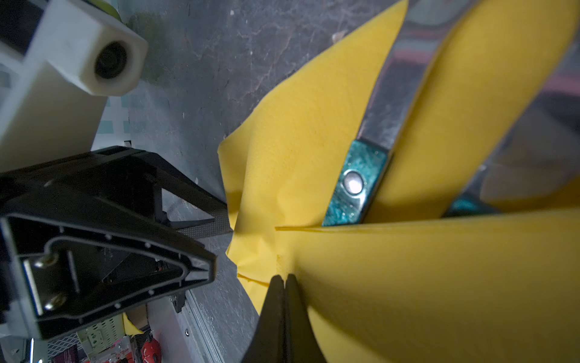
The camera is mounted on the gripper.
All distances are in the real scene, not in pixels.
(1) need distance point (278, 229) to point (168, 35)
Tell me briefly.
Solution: Around 0.204 meters.
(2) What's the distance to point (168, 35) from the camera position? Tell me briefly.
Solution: Around 0.193 meters.
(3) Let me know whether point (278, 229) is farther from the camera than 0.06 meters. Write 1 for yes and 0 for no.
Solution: 1
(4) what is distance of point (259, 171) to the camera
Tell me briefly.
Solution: Roughly 0.105 meters from the viewpoint.
